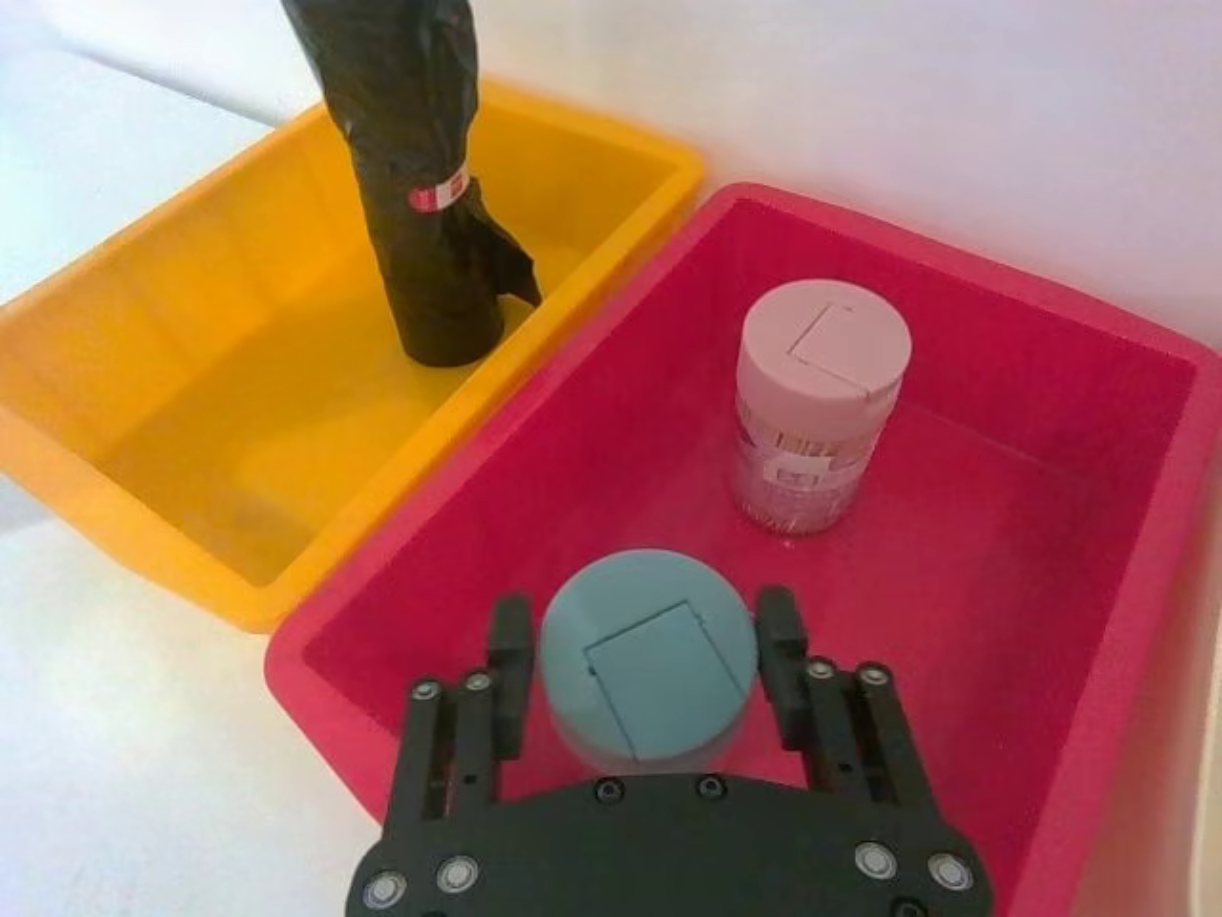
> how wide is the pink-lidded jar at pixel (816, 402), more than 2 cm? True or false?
True.
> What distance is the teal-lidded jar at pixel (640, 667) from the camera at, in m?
0.161 m.
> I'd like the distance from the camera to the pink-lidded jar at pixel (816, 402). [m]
0.214 m.
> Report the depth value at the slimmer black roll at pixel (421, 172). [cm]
25.3 cm.
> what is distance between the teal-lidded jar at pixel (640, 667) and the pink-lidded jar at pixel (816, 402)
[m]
0.096 m.
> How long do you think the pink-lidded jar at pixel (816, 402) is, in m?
0.089 m.
